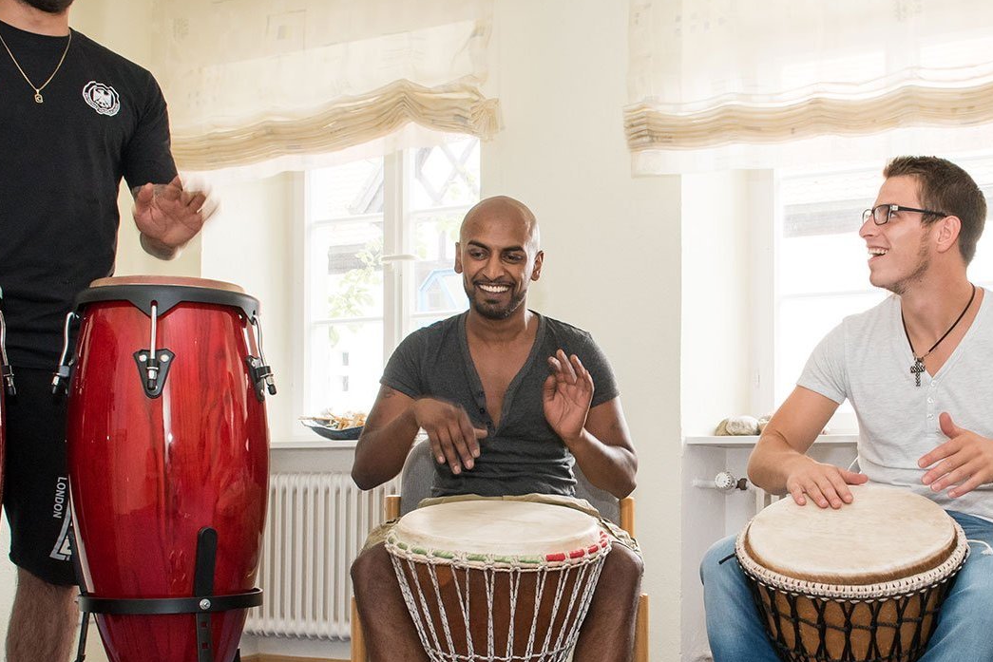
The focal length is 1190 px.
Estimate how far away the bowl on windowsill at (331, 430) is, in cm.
448.8
